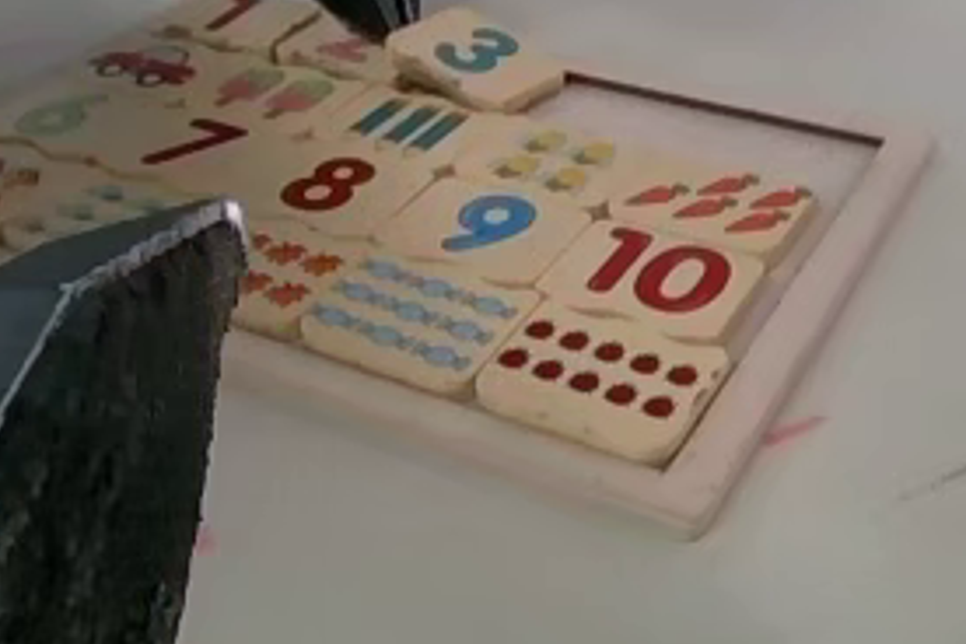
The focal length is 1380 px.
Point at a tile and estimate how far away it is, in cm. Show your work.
Position in the image: (621, 390)
Edges: (504, 347), (700, 413)
Span in pixels = √((700 - 504)² + (413 - 347)²) = 207 px
Real span ≈ 3.5 cm
Distance from the camera = focal length × real span / span in pixels = 1380 × 3.5 / 207 = 23.3 cm
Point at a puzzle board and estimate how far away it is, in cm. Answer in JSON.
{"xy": [425, 236], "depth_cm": 25.9}
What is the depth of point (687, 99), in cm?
31.0
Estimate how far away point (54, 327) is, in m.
0.071
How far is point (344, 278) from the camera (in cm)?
24.8
